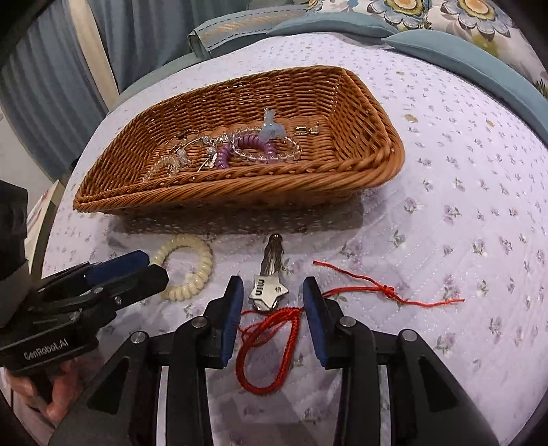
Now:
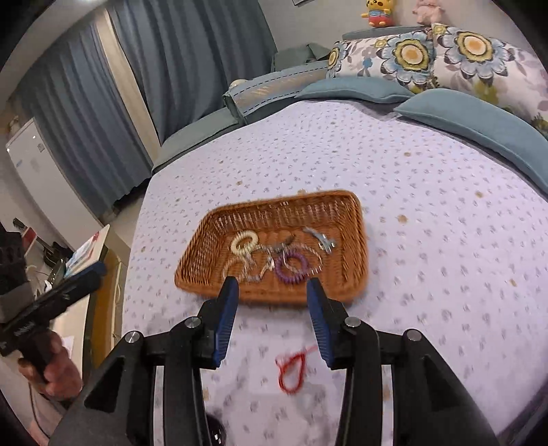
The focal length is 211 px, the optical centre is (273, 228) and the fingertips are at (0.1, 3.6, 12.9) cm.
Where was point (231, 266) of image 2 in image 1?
[155, 172]
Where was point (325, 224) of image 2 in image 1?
[300, 112]
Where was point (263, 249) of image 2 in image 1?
[204, 140]
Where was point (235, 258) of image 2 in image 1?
[162, 159]
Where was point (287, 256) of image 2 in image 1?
[240, 144]
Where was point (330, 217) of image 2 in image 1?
[308, 101]
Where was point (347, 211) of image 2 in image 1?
[336, 90]
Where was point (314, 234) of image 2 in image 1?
[283, 122]
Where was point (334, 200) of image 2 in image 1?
[315, 78]
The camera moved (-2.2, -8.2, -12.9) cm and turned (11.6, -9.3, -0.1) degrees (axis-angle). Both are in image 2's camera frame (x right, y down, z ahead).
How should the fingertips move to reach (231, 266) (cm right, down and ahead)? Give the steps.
Match in image 1: (155, 172)
Lens distortion: too large to triangulate
Depth by eye ≈ 35.6 cm
Right of the camera ≈ -7.3 cm
Down from the camera ≈ 6.6 cm
From the fingertips = (right, down, depth) - fingertips = (-7.3, 6.6, 35.6) - (0.1, 3.6, 12.9) = (-7.4, 3.0, 22.7) cm
Between the fingers? no
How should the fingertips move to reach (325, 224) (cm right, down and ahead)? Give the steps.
Match in image 1: (300, 112)
Lens distortion: too large to triangulate
Depth by eye ≈ 36.1 cm
Right of the camera ≈ 9.1 cm
Down from the camera ≈ -0.7 cm
From the fingertips = (right, down, depth) - fingertips = (9.1, -0.7, 36.1) - (0.1, 3.6, 12.9) = (9.0, -4.3, 23.2) cm
Between the fingers? no
